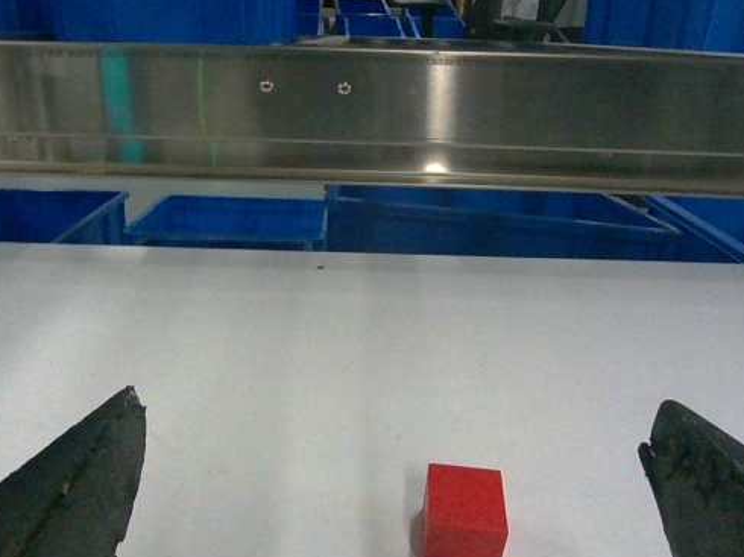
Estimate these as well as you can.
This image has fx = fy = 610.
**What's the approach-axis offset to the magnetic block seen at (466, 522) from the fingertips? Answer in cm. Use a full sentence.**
The axial distance from the jaws to the magnetic block seen at (466, 522) is 10.2 cm.

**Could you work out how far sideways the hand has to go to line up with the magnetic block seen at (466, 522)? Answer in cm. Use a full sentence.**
To line the gripper up with the magnetic block seen at (466, 522), it needs to move 4.3 cm right.

